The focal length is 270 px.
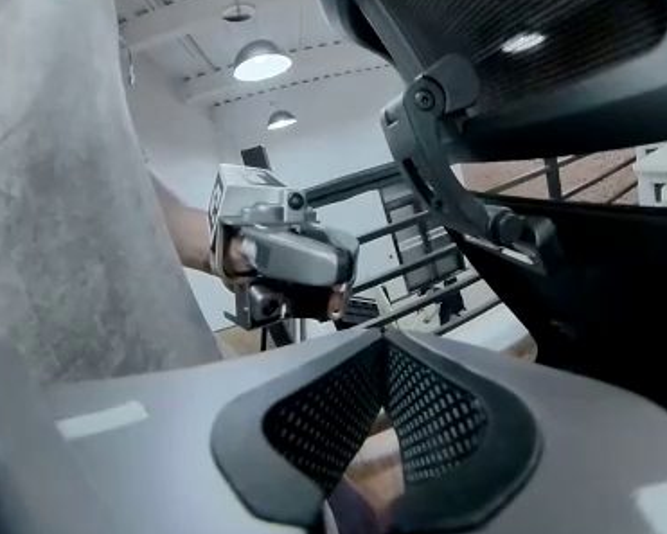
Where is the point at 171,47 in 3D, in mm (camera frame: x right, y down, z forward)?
(-2132, -2478, 2475)

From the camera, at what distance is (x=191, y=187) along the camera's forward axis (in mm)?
3986

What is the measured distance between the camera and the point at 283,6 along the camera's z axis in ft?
6.155

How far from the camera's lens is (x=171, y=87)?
10.661ft

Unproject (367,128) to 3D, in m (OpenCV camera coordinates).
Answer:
(0.707, -3.121, 5.592)

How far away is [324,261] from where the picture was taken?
177 millimetres

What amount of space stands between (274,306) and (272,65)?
2431 millimetres

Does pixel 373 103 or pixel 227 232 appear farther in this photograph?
pixel 373 103

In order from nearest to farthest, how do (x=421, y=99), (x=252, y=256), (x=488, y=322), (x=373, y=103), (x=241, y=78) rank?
(x=421, y=99)
(x=252, y=256)
(x=488, y=322)
(x=241, y=78)
(x=373, y=103)

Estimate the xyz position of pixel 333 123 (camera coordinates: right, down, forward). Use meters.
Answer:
(-0.086, -3.146, 5.480)

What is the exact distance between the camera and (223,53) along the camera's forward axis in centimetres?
300.2

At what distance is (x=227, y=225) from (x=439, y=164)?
0.192 metres

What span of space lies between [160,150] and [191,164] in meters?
0.971

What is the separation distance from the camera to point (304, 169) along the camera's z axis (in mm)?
5780

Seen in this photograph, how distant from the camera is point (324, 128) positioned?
550.2cm

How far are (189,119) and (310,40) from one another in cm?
236.1

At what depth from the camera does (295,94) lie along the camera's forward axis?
5162 millimetres

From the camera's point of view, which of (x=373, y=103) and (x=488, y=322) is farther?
(x=373, y=103)

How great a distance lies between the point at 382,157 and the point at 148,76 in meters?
4.818

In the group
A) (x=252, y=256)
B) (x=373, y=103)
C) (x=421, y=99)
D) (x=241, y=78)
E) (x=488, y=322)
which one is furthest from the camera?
(x=373, y=103)

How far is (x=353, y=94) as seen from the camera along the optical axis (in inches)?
207.76

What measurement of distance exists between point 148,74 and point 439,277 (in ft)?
23.371
